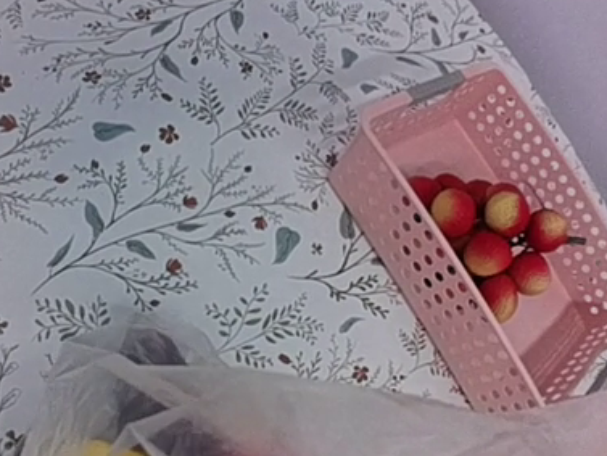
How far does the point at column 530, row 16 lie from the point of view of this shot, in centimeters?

I'd say 69.4 centimeters.

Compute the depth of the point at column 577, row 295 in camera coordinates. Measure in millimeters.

Looks like 526 millimeters.

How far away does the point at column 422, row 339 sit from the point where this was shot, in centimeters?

About 44.0 centimeters.

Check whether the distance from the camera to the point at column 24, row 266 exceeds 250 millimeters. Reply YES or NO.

YES

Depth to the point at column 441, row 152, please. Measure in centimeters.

It's about 53.3 centimeters away.

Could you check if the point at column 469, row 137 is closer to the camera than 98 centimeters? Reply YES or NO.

YES

